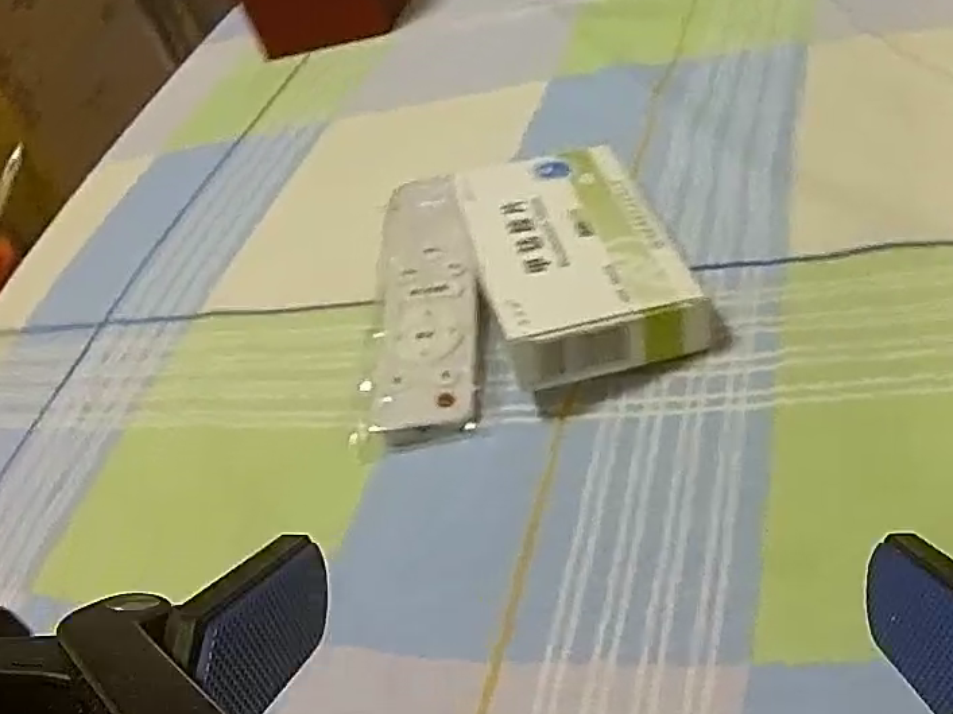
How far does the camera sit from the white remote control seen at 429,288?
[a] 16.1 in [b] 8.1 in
a
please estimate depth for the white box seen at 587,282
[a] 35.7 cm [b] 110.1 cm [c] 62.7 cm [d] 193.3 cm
a
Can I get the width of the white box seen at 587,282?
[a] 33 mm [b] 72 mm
b
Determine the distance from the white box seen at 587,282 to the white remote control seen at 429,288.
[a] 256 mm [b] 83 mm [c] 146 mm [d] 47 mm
b
